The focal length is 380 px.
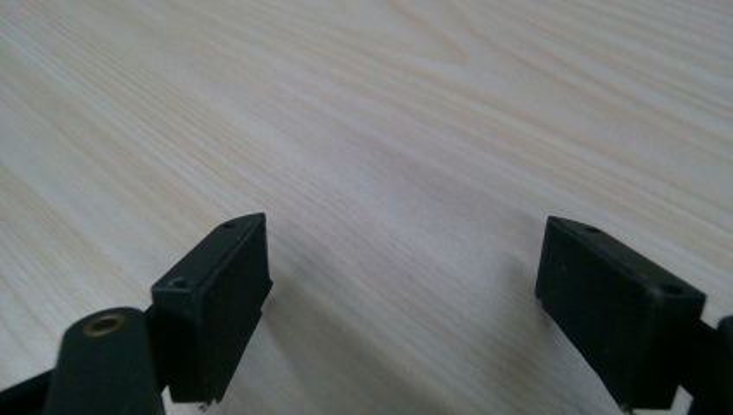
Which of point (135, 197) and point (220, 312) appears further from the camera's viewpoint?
point (135, 197)

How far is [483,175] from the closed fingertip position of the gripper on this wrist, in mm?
35

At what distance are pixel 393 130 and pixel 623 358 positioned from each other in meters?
0.092

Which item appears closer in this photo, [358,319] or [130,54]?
[358,319]

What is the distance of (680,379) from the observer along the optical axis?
61mm

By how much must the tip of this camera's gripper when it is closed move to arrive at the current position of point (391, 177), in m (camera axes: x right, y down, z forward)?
(0.000, -0.016, 0.010)

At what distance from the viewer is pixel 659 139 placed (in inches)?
5.00

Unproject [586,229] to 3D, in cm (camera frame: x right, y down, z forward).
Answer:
(4.8, 0.5, 8.1)

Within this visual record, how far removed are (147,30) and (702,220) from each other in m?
0.213

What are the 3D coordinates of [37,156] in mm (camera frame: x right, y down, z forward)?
(-113, -17, 128)

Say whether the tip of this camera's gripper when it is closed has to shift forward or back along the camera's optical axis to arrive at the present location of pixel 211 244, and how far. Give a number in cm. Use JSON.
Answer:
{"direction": "back", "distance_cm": 3.9}

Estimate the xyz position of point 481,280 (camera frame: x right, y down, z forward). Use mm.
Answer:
(33, 21, 107)

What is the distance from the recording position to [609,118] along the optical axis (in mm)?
131

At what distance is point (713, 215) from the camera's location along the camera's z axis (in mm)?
114

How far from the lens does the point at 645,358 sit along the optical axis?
0.200ft

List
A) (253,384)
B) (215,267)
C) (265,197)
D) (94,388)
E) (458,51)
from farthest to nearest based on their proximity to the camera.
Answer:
(458,51) > (265,197) > (253,384) > (215,267) > (94,388)

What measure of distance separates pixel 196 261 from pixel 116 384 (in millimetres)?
24

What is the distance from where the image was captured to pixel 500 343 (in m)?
0.100

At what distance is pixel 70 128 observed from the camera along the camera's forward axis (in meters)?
0.133

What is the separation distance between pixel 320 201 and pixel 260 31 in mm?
84

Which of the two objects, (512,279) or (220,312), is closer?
(220,312)

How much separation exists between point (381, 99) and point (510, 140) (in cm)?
4.8

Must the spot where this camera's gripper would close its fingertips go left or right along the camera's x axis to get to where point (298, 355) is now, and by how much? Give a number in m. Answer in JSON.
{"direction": "left", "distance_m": 0.027}

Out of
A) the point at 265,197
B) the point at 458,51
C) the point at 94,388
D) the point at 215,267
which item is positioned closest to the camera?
the point at 94,388

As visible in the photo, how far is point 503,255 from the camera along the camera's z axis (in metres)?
0.110

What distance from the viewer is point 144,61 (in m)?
0.148

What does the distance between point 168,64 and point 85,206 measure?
0.207ft
